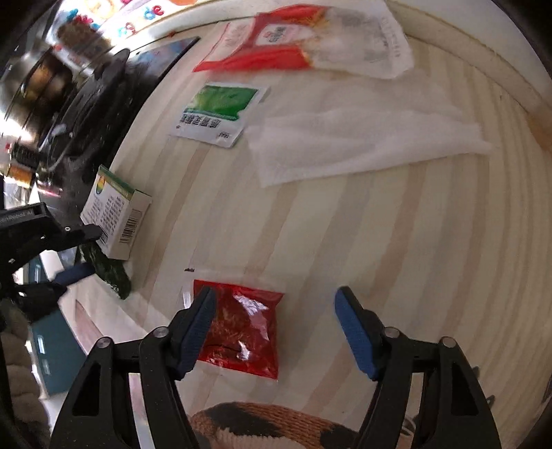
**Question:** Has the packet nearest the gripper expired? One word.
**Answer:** Unknown

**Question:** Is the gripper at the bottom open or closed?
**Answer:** It is open.

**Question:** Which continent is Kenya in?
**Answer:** Kenya is in Africa.

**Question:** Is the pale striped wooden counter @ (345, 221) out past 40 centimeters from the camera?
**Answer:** No

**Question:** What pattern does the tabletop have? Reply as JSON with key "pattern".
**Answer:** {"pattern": "stripes"}

